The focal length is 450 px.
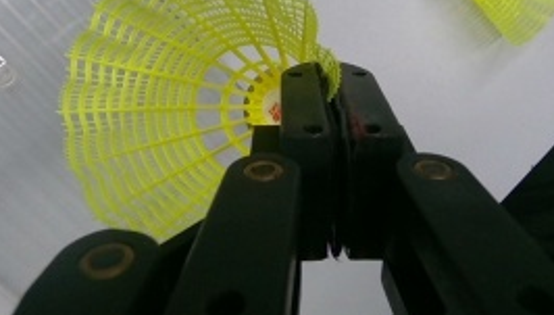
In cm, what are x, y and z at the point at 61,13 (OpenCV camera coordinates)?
(-10.9, -7.3, 23.1)

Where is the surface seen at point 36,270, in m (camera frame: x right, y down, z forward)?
(-0.124, 0.058, 0.243)

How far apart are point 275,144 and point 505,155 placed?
25.5 centimetres

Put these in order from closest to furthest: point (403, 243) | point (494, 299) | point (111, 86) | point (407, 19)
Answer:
point (494, 299)
point (403, 243)
point (111, 86)
point (407, 19)

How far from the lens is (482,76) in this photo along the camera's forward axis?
0.286 meters

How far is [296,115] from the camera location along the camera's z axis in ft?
0.303

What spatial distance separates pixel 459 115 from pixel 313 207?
0.767 ft

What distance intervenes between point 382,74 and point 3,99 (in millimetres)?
206

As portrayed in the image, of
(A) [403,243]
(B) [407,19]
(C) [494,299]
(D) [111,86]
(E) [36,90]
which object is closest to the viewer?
(C) [494,299]

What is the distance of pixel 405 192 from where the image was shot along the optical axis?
0.239ft

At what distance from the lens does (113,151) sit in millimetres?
146

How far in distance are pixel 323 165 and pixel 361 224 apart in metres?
0.013

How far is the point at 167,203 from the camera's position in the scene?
5.94 inches

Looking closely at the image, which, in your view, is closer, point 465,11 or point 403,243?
point 403,243

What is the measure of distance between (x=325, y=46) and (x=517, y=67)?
0.445 ft

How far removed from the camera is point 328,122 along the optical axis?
0.090m

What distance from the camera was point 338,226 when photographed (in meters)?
0.089

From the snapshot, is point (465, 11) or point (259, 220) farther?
point (465, 11)

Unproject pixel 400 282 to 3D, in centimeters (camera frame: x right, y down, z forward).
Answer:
(2.2, 2.2, 8.0)

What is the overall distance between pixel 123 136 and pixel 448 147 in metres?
0.212

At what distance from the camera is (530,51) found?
29.2 cm

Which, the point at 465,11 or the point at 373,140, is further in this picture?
the point at 465,11

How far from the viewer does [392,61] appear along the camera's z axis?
10.71 inches
